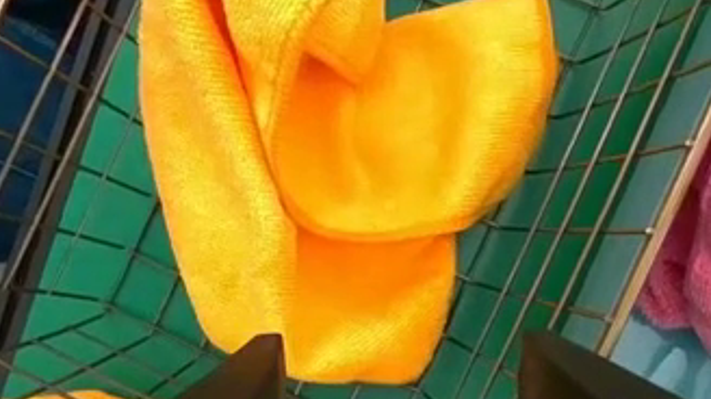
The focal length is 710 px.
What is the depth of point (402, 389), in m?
0.330
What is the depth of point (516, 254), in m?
0.326
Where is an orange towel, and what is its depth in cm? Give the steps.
Pixel: (315, 150)
Edge pixels: (144, 125), (545, 125)
Size in the image = 545 − 144 = 401 px
True size ≈ 16.9 cm
Depth = focal length × true size ÷ size in the image = 710 × 16.9 ÷ 401 = 29.9 cm
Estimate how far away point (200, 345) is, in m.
0.338
